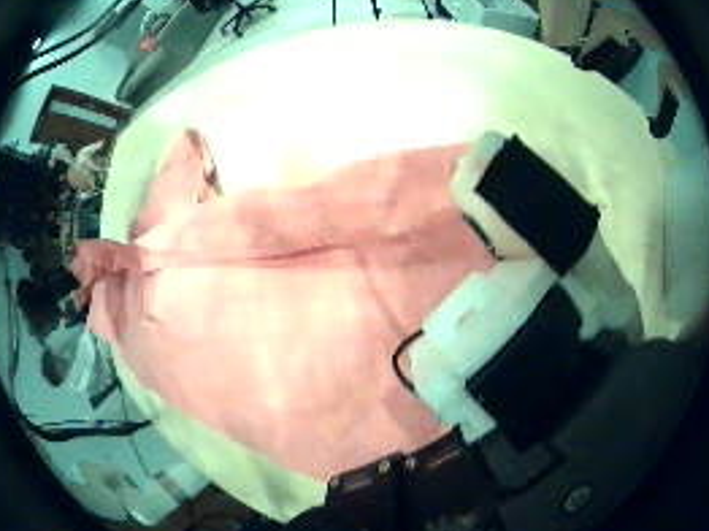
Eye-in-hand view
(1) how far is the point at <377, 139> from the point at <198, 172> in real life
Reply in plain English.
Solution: About 0.165 m apart.
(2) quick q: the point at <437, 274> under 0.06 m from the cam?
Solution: no
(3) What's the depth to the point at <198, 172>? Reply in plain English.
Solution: Close to 0.146 m.
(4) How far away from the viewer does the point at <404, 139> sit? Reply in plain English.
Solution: Maybe 0.105 m.
